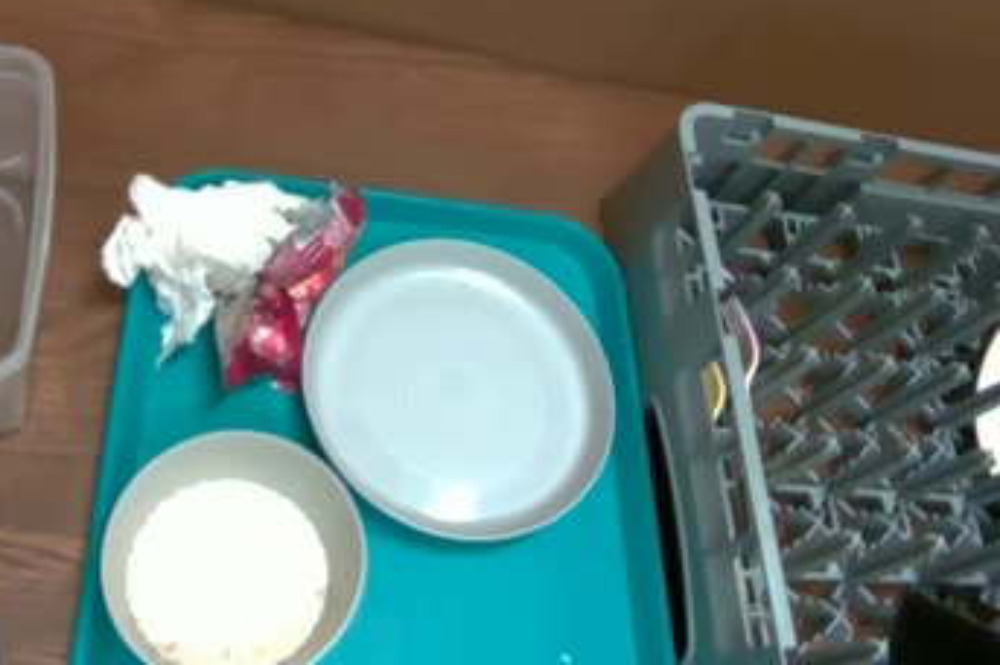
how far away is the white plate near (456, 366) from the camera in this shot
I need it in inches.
Approximately 22.3 in.
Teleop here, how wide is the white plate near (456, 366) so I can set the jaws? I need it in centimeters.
About 18.6 cm.
